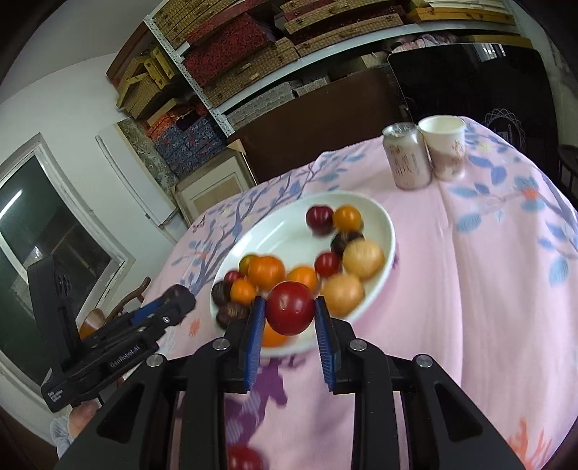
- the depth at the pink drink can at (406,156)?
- Roughly 26.0 centimeters.
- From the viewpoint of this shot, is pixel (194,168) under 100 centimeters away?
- nope
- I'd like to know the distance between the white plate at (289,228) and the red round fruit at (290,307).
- I'd say 25.5 centimeters.
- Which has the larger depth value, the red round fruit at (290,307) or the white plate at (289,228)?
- The more distant is the white plate.
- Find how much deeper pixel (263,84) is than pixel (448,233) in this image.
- Estimated 67.1 centimeters.
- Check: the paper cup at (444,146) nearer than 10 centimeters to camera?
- nope
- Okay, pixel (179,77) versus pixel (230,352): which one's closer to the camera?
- Pixel (230,352) is in front.
